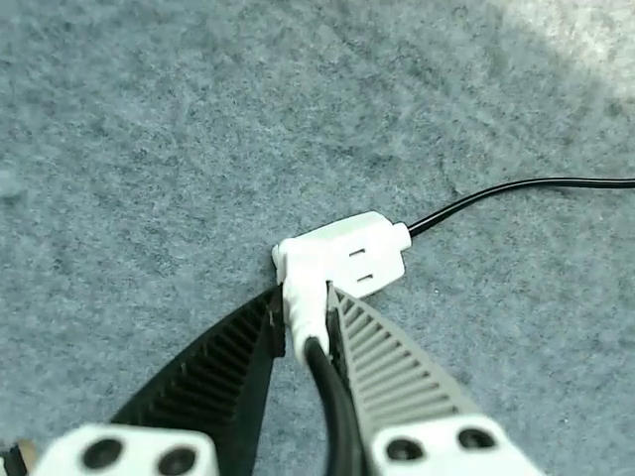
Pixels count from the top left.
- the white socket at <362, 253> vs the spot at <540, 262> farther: the spot at <540, 262>
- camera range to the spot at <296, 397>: 213 mm
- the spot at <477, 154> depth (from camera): 196 mm
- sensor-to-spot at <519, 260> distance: 217 mm
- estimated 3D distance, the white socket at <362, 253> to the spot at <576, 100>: 121 mm
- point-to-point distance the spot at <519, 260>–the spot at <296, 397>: 126 mm
